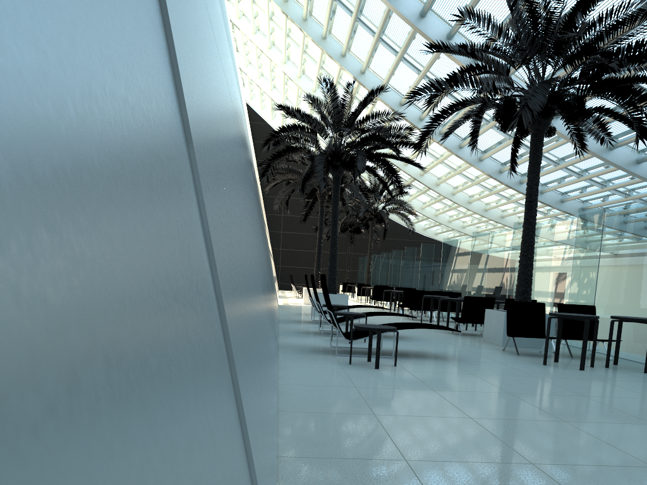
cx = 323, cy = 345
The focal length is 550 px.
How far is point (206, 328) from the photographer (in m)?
1.51

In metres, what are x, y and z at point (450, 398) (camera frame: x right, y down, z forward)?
(1.24, 0.52, 5.40)

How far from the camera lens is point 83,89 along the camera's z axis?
29.8 inches

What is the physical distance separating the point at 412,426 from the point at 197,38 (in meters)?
2.95

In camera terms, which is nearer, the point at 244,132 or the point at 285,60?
the point at 244,132

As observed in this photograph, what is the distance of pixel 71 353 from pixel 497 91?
10.8m

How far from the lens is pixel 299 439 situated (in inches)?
148

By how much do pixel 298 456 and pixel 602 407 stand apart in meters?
3.47

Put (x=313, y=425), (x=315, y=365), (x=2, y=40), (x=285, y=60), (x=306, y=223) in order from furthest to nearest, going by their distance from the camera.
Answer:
(x=306, y=223), (x=285, y=60), (x=315, y=365), (x=313, y=425), (x=2, y=40)

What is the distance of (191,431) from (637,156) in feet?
61.9

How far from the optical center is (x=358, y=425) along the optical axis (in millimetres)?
4185

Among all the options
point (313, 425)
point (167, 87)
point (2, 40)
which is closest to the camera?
point (2, 40)

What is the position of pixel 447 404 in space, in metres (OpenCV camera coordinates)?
(1.15, 0.55, 5.11)

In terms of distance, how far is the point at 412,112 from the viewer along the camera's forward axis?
21543mm

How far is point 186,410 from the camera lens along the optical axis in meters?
1.07

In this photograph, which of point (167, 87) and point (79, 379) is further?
point (167, 87)

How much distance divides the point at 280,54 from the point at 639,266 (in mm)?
22800

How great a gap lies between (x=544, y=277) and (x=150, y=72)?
487 inches

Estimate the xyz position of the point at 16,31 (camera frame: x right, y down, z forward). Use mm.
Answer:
(-313, -320, 563)

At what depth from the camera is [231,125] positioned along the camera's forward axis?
531cm

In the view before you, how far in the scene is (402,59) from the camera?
18.4 m

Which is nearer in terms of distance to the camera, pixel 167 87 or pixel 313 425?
pixel 167 87

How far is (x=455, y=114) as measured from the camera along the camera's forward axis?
20349 mm
